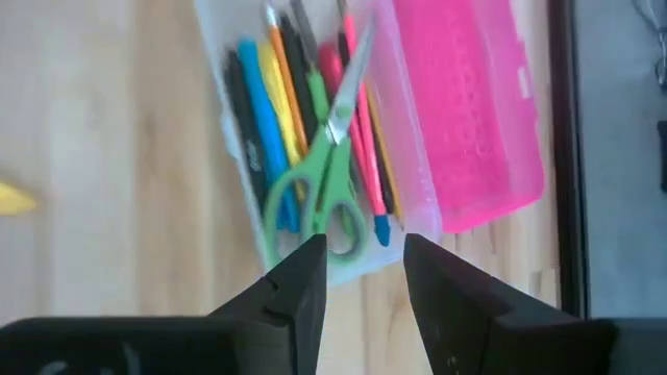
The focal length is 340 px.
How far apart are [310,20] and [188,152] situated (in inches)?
5.02

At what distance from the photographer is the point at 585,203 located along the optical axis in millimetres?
362

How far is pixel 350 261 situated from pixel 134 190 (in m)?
0.15

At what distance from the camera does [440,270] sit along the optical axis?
0.08 metres

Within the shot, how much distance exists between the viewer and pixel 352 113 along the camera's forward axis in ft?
0.79

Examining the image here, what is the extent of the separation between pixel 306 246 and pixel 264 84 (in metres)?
0.16

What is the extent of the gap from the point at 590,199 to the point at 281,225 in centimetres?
34.6

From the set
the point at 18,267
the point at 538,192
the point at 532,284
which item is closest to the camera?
the point at 18,267

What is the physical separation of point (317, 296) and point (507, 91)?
320 millimetres

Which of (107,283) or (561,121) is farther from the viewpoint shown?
(561,121)

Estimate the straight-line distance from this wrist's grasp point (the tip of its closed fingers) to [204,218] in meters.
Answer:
0.15

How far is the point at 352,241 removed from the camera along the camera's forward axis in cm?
24.6

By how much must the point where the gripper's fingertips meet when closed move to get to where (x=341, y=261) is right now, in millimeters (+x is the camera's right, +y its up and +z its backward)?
(-6, -31, -127)

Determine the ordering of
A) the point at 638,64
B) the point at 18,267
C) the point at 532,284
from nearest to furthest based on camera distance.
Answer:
the point at 18,267
the point at 532,284
the point at 638,64

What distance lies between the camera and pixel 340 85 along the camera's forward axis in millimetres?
241

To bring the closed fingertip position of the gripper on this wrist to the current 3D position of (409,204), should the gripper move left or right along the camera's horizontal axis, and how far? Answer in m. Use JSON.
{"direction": "right", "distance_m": 0.048}

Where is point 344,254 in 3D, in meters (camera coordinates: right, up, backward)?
(0.007, -0.045, -0.239)

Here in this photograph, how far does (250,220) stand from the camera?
0.767 feet

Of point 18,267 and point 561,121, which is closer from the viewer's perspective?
point 18,267

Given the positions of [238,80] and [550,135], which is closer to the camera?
[238,80]

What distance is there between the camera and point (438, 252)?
92 millimetres

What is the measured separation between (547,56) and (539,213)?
172 mm

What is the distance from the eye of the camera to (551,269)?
1.201 ft

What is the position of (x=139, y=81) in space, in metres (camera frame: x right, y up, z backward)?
(-0.120, 0.067, -0.207)

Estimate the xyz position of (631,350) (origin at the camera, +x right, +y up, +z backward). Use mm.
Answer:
(32, -17, -36)

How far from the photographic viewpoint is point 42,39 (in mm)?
188

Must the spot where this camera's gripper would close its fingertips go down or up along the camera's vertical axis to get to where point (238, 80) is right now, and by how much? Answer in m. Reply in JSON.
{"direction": "up", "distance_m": 0.091}
